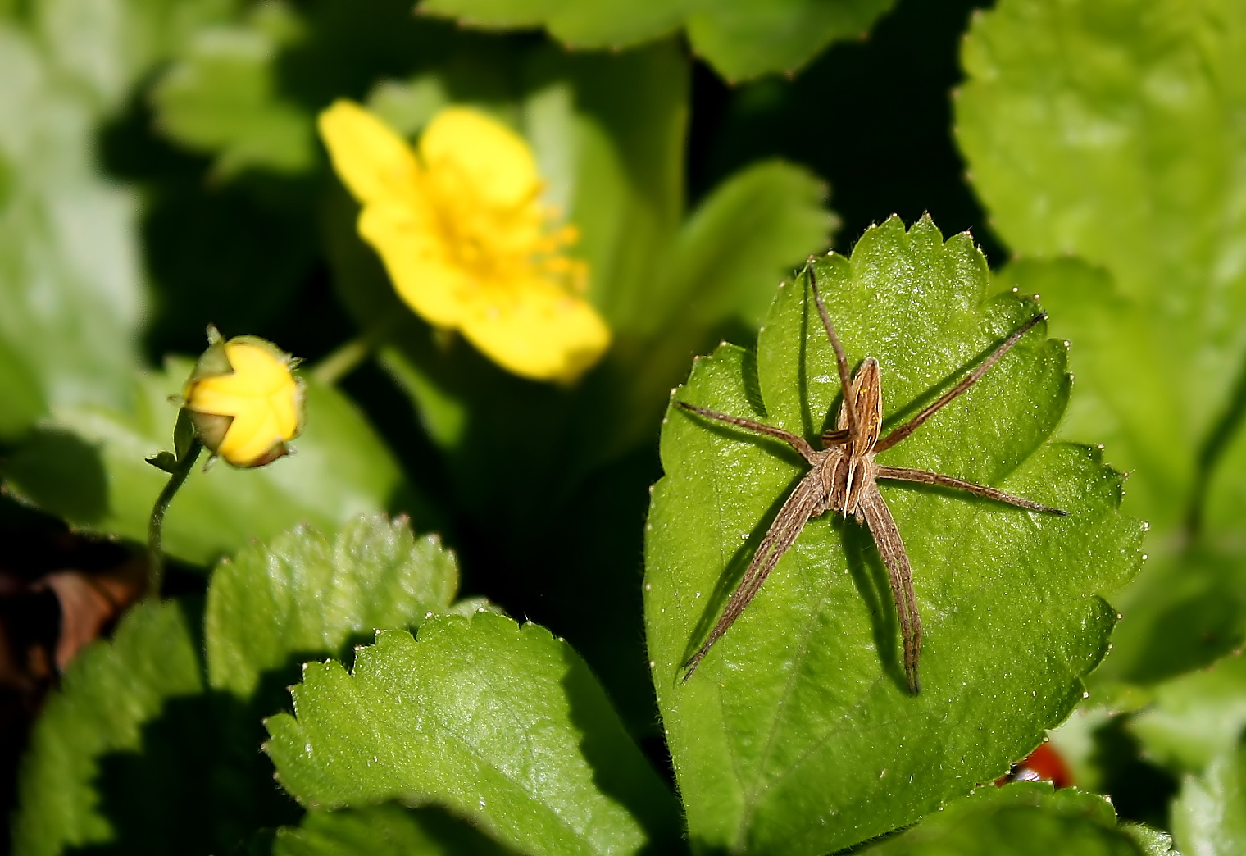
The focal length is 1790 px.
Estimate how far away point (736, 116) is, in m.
0.154
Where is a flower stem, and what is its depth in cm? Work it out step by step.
Pixel: (160, 518)
Endpoints: (147, 598), (196, 438)
Size in pixels = sqrt((196 - 147)**2 + (598 - 438)**2) = 167 px
Real size ~ 1.1 cm
Depth = focal length * real size / size in pixels = 1790 * 1.1 / 167 = 11.8 cm
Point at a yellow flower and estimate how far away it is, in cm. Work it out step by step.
Pixel: (470, 235)
Endpoints: (347, 101), (587, 368)
Size in pixels = sqrt((587 - 347)**2 + (368 - 101)**2) = 359 px
Real size ~ 2.7 cm
Depth = focal length * real size / size in pixels = 1790 * 2.7 / 359 = 13.5 cm
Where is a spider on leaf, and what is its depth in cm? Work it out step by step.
Pixel: (855, 484)
Endpoints: (687, 678), (1038, 316)
Size in pixels = sqrt((1038 - 687)**2 + (678 - 316)**2) = 504 px
Real size ~ 2.9 cm
Depth = focal length * real size / size in pixels = 1790 * 2.9 / 504 = 10.3 cm
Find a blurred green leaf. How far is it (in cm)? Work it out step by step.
Pixel: (319, 596)
Endpoints: (207, 635), (451, 553)
Size in pixels = sqrt((451 - 207)**2 + (635 - 553)**2) = 257 px
Real size ~ 1.6 cm
Depth = focal length * real size / size in pixels = 1790 * 1.6 / 257 = 11.1 cm
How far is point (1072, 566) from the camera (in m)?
0.102
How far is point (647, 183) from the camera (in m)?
0.141
